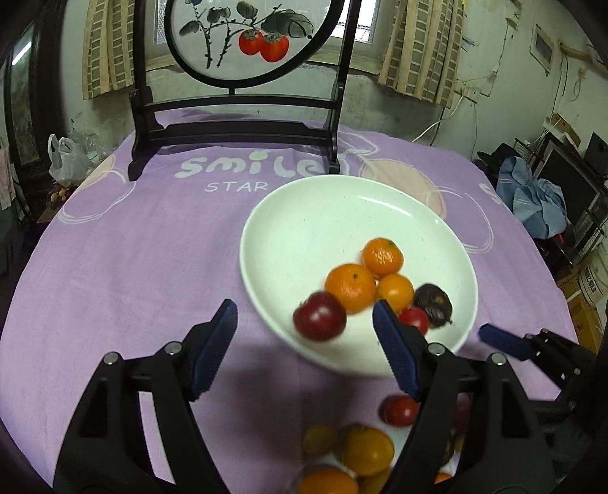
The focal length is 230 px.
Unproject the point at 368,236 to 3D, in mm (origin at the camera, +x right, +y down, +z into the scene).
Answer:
(77, -6, 271)

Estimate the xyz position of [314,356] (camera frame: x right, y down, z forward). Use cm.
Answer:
(0.7, 7.6, 14.2)

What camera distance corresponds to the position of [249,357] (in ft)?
0.544

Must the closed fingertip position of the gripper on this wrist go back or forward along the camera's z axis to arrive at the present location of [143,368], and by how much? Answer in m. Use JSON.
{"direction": "back", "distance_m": 0.069}

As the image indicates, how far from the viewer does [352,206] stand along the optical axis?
29.7 centimetres

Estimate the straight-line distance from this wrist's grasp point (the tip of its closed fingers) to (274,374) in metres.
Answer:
0.078

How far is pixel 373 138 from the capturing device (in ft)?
1.521

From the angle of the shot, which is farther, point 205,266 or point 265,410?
point 205,266

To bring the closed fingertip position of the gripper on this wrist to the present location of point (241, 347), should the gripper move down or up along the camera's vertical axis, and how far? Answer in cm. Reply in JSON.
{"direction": "down", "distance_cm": 5.1}

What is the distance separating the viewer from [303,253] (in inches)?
9.51

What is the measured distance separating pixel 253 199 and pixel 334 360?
8.27 inches

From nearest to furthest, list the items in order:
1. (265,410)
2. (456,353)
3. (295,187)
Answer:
(265,410)
(456,353)
(295,187)

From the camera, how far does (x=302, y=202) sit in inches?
10.99

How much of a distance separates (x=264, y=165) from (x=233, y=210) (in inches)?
4.42

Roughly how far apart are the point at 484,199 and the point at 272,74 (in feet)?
1.493

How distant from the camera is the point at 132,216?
9.55 inches

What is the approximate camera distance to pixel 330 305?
160mm

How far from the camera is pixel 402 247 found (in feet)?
0.874

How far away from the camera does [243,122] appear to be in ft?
1.130

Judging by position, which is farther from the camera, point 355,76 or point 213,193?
point 355,76

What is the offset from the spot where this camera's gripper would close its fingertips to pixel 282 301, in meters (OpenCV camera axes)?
(-0.019, 0.017, 0.067)

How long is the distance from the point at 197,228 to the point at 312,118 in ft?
2.850

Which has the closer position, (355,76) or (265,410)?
(265,410)

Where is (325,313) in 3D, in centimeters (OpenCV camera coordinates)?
(1.5, 5.0, 15.7)

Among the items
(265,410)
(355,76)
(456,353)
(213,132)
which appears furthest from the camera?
(355,76)

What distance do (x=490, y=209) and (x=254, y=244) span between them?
439mm

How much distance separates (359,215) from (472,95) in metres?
1.141
